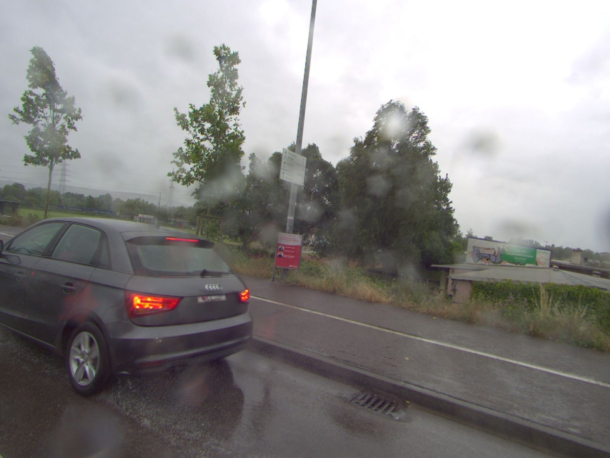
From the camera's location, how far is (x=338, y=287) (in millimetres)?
9066

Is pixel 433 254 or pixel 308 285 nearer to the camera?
pixel 308 285

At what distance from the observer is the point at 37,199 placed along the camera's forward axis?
23.6 meters

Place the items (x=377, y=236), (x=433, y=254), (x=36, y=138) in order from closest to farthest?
(x=36, y=138) < (x=377, y=236) < (x=433, y=254)

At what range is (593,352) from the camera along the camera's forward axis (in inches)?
241

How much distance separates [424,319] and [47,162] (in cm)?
1973

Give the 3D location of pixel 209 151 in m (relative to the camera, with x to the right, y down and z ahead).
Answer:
(-3.12, -2.42, 12.44)

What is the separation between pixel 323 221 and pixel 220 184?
3521 centimetres

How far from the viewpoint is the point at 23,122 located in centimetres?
1860

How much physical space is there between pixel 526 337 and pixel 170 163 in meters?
10.8

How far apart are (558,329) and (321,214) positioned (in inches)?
1327

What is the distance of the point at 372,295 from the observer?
8500 millimetres

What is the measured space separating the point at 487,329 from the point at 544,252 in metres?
49.6

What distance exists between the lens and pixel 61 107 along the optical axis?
780 inches

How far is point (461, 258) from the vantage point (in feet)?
178

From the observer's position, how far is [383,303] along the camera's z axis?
8449 millimetres

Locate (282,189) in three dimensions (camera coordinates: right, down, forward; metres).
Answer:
(-2.34, -4.01, 40.25)

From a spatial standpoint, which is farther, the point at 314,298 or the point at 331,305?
the point at 314,298

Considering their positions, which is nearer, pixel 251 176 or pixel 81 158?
pixel 81 158

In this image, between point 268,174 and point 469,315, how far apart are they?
39.4m

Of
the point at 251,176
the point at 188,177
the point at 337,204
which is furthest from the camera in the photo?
the point at 251,176

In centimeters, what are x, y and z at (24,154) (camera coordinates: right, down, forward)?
(-1684, -431, 2312)

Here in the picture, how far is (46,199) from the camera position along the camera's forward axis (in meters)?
19.3
